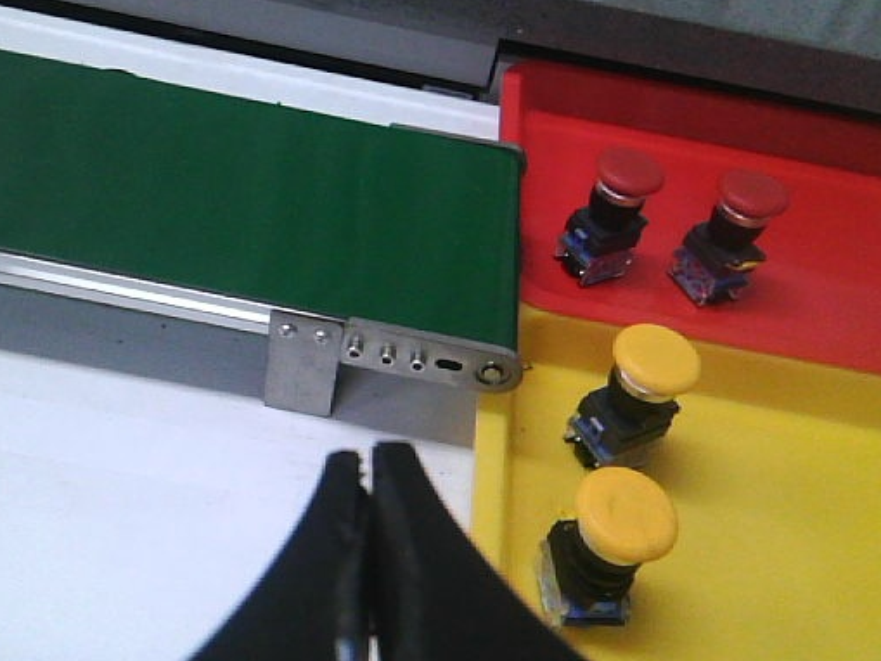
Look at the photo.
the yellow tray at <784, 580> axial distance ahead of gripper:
0.216 m
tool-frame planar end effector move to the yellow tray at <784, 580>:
right: 0.183 m, down: 0.189 m
